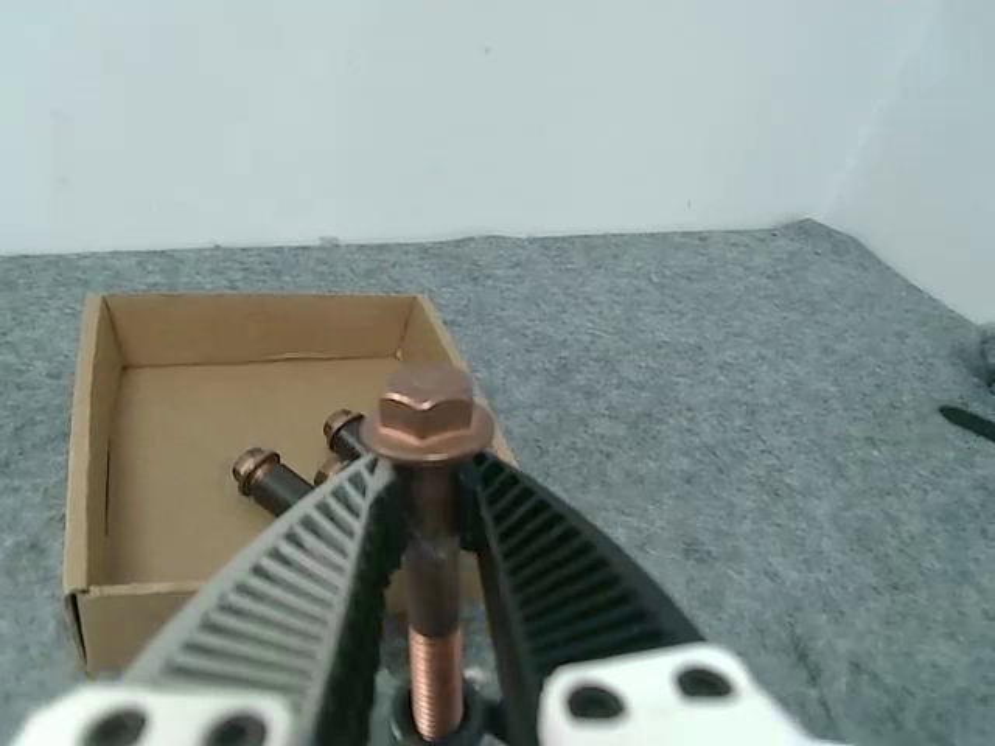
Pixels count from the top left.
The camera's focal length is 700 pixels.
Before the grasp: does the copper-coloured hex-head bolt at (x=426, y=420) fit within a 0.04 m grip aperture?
Yep.
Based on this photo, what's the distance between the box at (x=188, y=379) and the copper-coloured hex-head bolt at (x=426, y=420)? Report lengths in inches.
9.9 in.
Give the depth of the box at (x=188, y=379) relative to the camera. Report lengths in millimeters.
319 mm.
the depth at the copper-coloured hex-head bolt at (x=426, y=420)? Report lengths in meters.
0.104 m.
